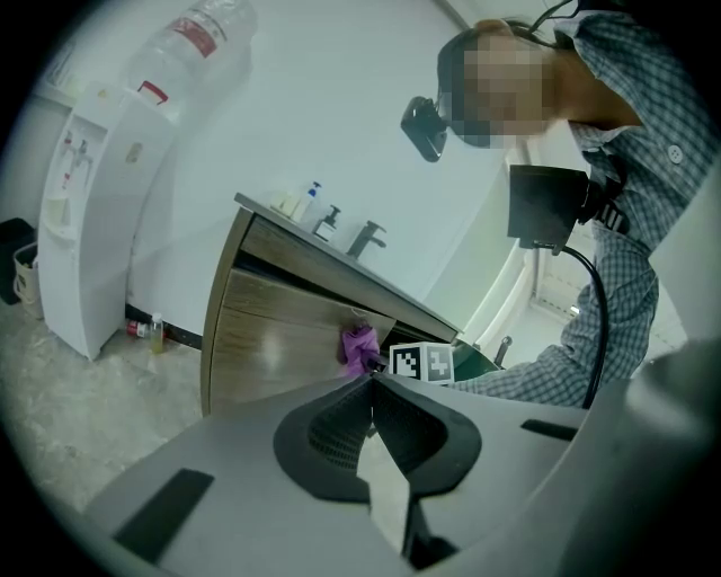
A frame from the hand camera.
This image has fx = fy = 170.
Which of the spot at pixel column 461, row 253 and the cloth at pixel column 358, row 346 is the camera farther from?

spot at pixel column 461, row 253

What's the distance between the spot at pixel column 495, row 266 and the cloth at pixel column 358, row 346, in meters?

2.344

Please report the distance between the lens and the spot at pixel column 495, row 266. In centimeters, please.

191.8

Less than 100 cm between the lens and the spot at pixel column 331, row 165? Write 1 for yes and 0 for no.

1

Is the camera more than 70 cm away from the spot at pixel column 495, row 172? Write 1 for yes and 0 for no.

1

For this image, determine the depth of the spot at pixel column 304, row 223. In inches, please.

26.0

